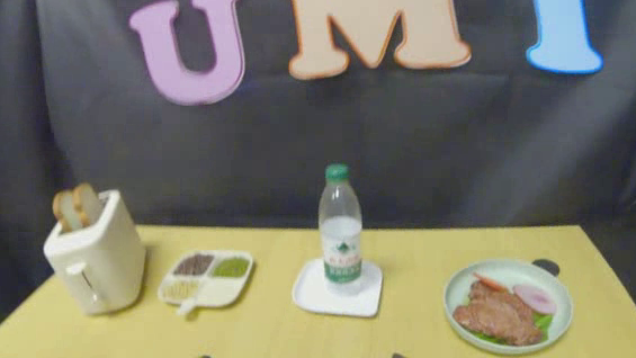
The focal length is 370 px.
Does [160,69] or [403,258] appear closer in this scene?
[403,258]

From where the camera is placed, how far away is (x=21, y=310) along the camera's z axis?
0.558m

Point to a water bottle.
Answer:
[340,225]

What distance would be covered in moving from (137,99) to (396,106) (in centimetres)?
60.2

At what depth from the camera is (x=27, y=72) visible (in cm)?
79.6

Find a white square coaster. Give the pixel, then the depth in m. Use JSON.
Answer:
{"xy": [338, 292], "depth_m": 0.549}

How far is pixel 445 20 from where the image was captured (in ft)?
2.015

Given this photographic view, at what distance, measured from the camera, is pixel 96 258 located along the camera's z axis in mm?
510

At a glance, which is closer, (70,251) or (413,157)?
(70,251)

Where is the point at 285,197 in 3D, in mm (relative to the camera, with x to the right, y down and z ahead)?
(-73, 47, 821)

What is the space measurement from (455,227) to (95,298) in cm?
72.7

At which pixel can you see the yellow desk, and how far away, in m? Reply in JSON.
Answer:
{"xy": [284, 351], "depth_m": 0.453}

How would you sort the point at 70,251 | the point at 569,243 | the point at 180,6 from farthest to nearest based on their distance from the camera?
the point at 180,6 > the point at 569,243 > the point at 70,251

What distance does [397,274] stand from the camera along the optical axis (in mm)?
596

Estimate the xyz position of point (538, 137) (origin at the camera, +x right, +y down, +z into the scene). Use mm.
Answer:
(439, -107, 643)

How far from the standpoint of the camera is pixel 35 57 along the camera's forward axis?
0.807 m

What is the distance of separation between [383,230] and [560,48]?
23.00 inches

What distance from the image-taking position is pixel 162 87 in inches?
31.04

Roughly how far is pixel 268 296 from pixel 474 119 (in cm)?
53.4

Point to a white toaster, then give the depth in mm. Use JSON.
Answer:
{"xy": [96, 256], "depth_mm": 510}

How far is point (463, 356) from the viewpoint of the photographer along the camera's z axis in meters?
0.402
